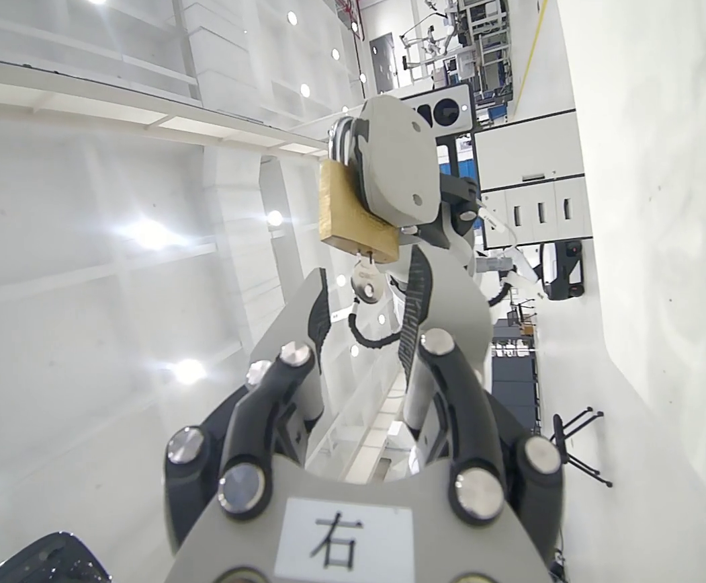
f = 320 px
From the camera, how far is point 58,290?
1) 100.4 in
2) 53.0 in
1
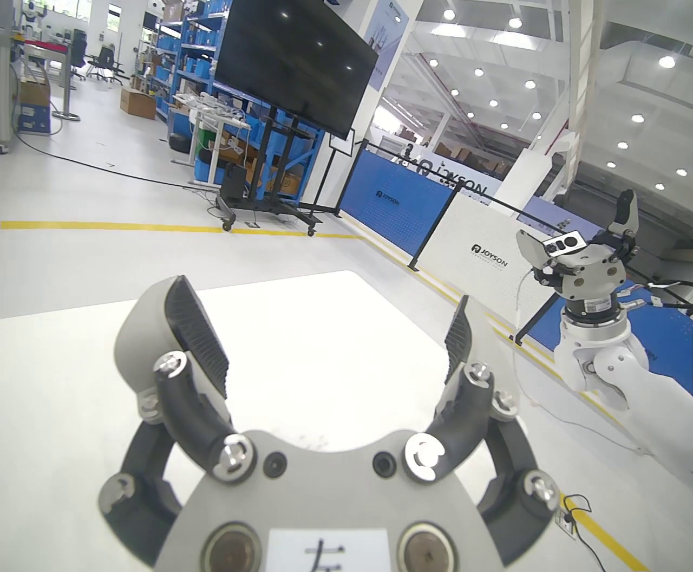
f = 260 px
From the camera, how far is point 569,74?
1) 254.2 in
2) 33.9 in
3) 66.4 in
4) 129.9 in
4
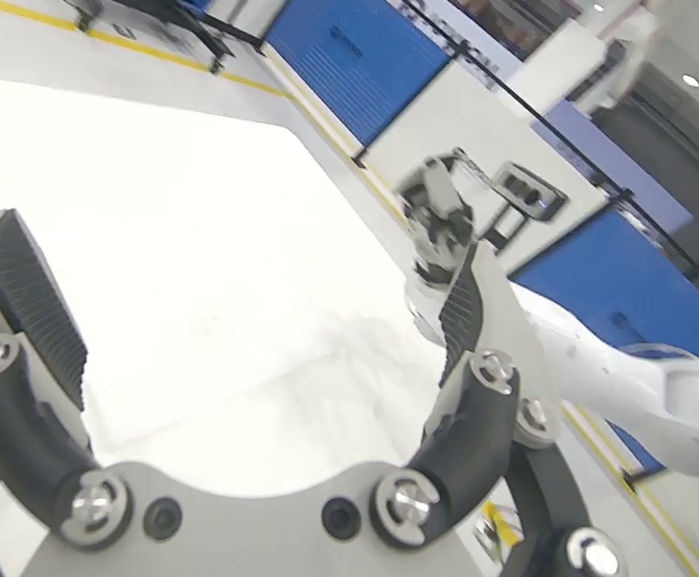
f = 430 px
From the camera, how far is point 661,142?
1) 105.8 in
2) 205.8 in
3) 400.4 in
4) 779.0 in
2
